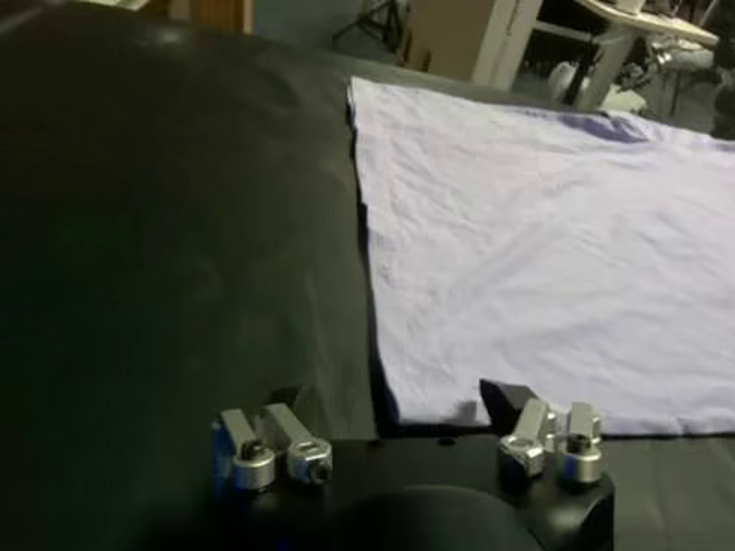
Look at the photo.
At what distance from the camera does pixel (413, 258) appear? ~323 millimeters
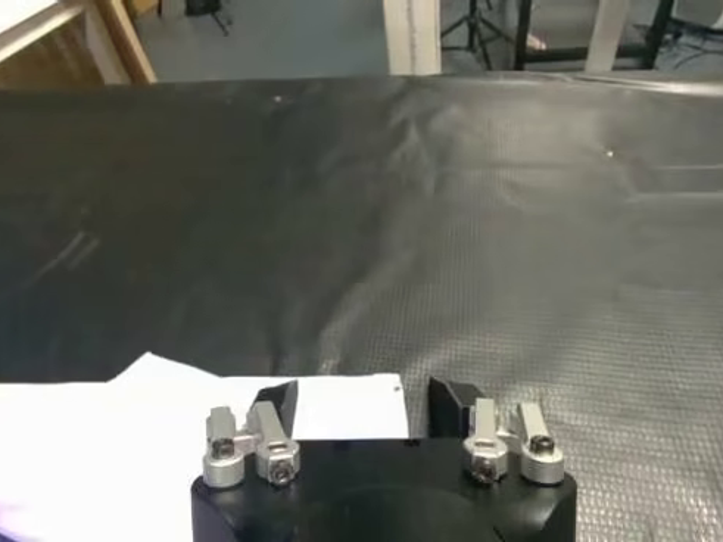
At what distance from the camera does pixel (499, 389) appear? ~228 millimeters
